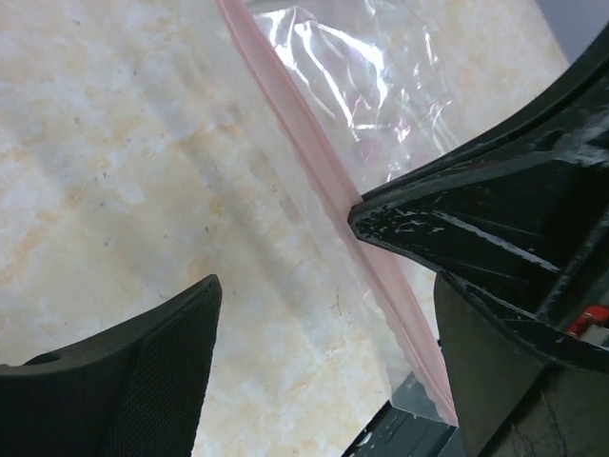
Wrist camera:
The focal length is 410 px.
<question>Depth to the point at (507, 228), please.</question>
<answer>5.7 inches</answer>
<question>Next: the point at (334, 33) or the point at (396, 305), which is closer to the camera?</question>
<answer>the point at (396, 305)</answer>
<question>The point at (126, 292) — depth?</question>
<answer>10.6 inches</answer>
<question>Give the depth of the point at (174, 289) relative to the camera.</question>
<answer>11.1 inches</answer>
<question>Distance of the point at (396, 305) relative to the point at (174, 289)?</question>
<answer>6.3 inches</answer>
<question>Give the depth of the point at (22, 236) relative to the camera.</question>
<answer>9.9 inches</answer>
